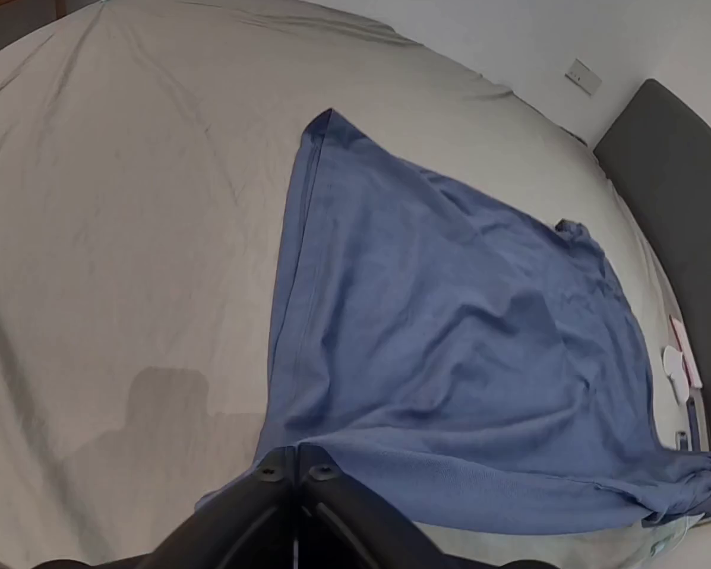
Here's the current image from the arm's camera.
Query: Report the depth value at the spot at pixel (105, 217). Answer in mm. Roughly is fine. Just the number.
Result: 251
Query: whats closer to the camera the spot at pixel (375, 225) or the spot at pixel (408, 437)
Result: spot at pixel (408, 437)
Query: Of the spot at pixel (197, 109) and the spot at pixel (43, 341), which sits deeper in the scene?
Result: spot at pixel (197, 109)
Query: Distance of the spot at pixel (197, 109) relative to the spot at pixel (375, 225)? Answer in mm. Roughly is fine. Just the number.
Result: 289
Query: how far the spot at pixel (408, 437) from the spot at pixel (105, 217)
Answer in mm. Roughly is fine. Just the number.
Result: 332
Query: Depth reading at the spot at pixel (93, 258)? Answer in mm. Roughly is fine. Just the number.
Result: 226
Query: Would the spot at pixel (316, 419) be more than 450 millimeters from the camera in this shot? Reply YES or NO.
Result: NO
